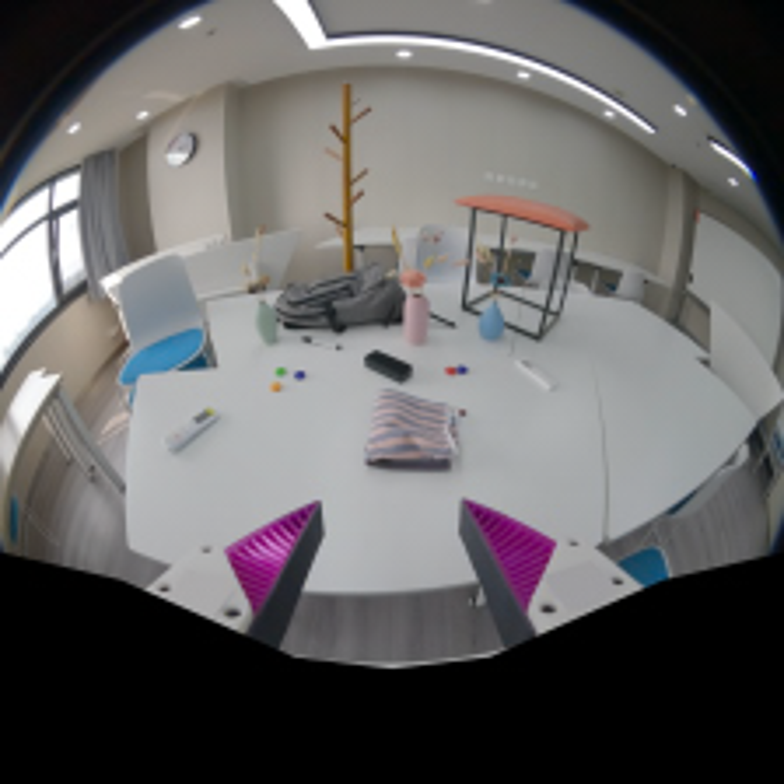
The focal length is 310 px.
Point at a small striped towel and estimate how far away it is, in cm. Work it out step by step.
Location: (407, 432)
Endpoints: (374, 425), (456, 442)
Size in pixels = sqrt((456 - 374)^2 + (442 - 425)^2) = 84 px
Physical size ≈ 16.6 cm
Depth = focal length * physical size / size in pixels = 310 * 16.6 / 84 = 61.3 cm
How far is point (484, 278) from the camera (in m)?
2.716
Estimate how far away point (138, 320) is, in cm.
105.7
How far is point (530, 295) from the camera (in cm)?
134.0
